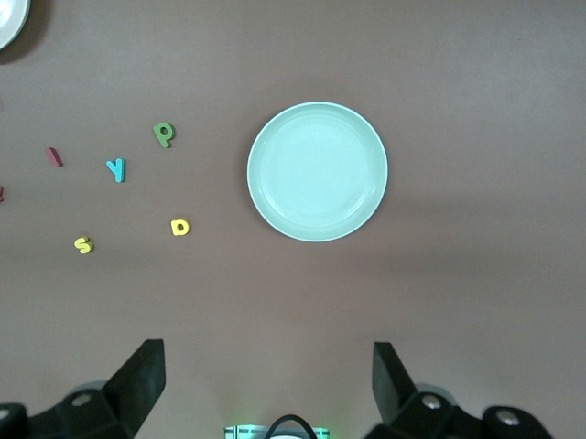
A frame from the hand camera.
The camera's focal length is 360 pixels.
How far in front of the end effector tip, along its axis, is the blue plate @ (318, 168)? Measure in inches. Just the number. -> 14.4
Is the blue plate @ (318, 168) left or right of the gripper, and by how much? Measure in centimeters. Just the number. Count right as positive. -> +4.8
